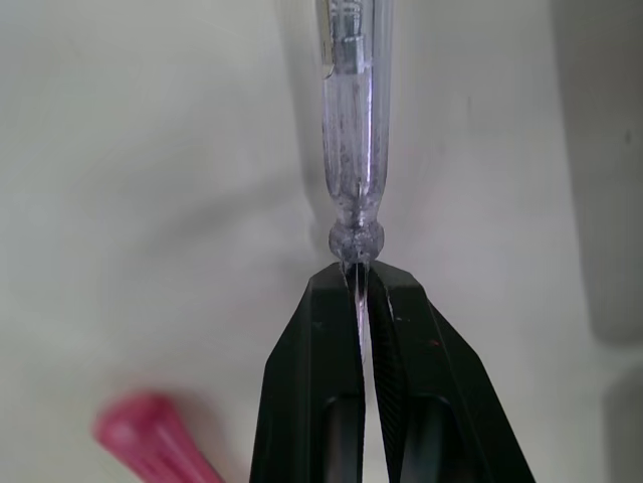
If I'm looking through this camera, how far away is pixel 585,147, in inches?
That's 3 in.

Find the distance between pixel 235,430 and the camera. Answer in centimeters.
Close to 13 cm.

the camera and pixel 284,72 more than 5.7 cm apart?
Yep.

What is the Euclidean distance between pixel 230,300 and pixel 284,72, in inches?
Around 2 in, point to point.

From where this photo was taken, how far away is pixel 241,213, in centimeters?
The depth is 9 cm.

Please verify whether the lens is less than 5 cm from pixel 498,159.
Nope.

